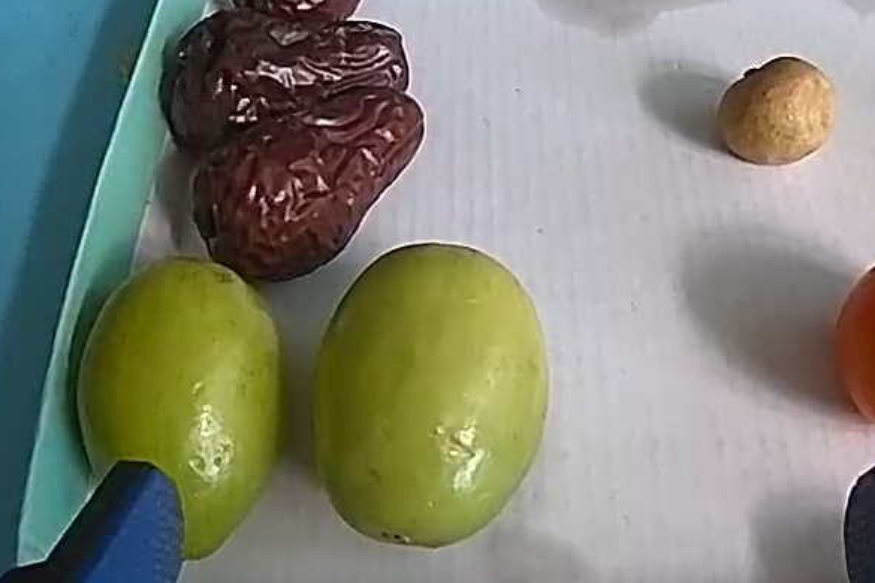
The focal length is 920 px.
<question>Someone told to hand over the right one of the date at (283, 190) and the small brown round fruit at (781, 109), as seen in this photo, gives the date. Was that wrong?</question>
<answer>Yes.</answer>
<question>Drag the date horizontally toward the nearest side edge of the frame. Which of its sides is at the back, left or right?</question>
<answer>Right.</answer>
<question>The small brown round fruit at (781, 109) lands on which side, right or left, if the image is flipped top-to-bottom?</question>
<answer>Right.</answer>
